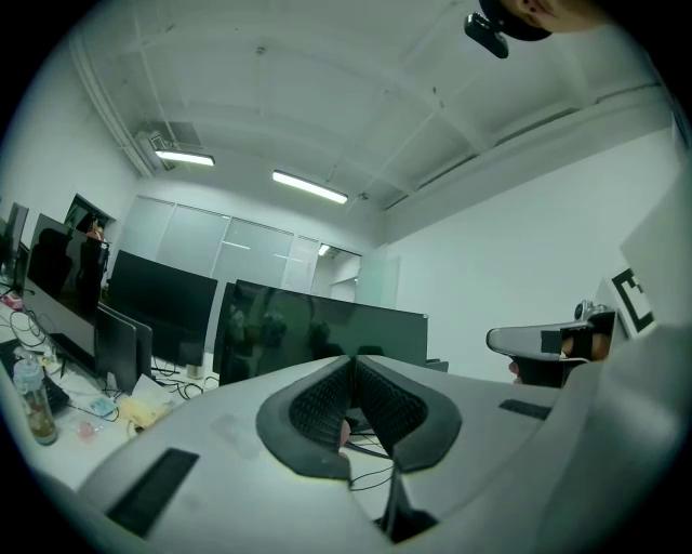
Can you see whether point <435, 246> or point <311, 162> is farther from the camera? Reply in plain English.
Looks like point <311, 162>.
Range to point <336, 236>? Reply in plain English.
About 3.12 meters.
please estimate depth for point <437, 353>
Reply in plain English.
1.58 meters or so.
